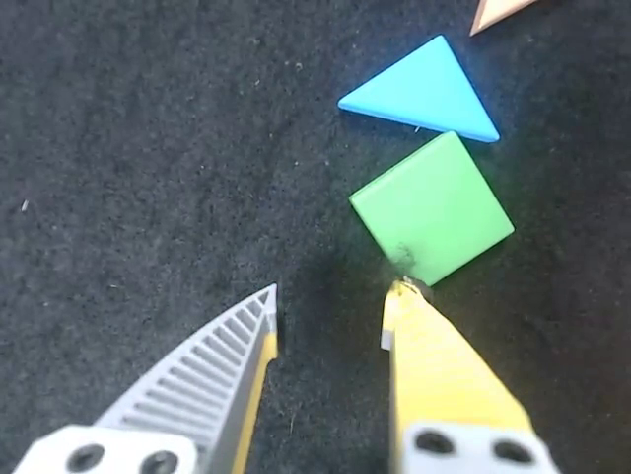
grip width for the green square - 1.4 inches
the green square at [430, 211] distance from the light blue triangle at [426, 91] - 1.3 inches
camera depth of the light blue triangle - 5.0 inches
